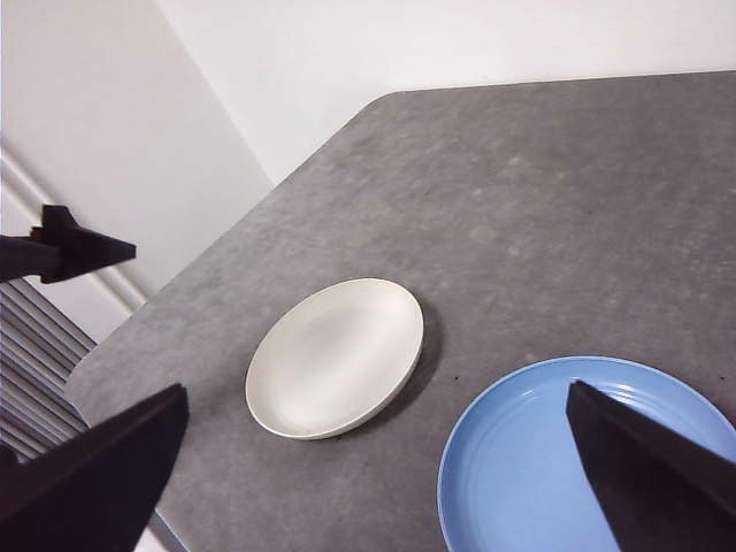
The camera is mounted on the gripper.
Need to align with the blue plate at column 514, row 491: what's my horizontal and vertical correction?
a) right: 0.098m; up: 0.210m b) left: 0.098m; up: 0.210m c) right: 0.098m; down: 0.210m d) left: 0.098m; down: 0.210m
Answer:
c) right: 0.098m; down: 0.210m
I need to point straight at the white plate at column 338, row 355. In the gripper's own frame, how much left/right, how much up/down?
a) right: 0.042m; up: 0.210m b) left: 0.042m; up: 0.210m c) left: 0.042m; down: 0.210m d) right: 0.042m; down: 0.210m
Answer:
c) left: 0.042m; down: 0.210m
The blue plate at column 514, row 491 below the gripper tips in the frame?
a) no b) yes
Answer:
b) yes
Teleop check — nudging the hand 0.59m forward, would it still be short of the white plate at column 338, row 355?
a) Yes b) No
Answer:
b) No
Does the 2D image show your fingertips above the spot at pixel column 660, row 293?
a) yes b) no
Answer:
b) no
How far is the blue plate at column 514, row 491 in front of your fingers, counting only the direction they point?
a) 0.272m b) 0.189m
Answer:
b) 0.189m
